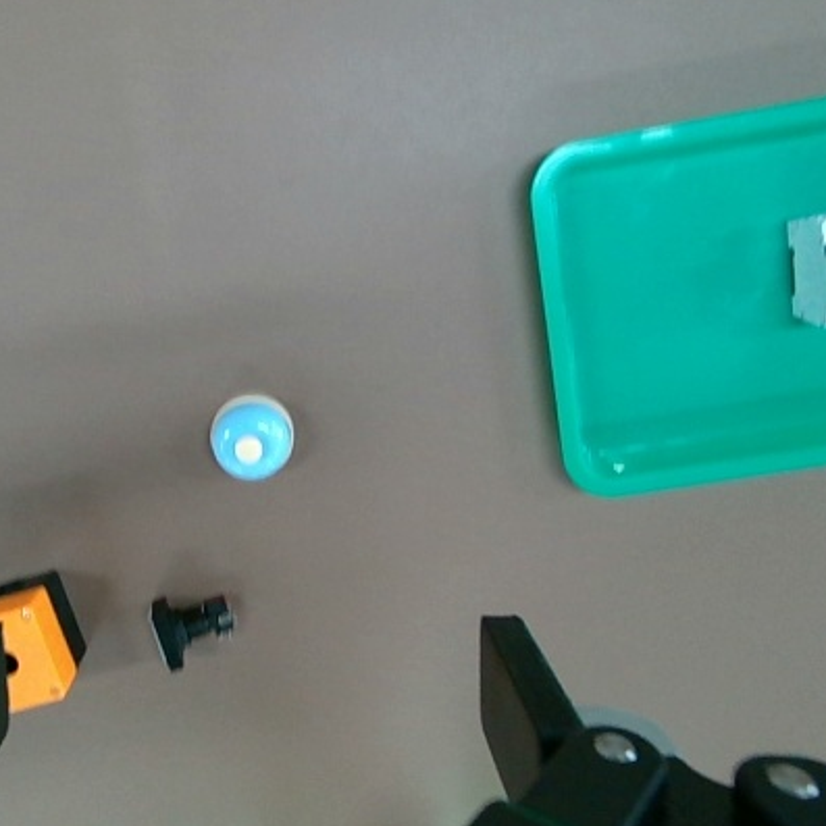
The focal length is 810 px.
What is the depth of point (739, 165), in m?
0.585
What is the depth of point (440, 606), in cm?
65.7
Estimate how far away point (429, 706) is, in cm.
67.3
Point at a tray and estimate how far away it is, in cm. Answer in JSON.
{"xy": [691, 379], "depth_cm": 61.5}
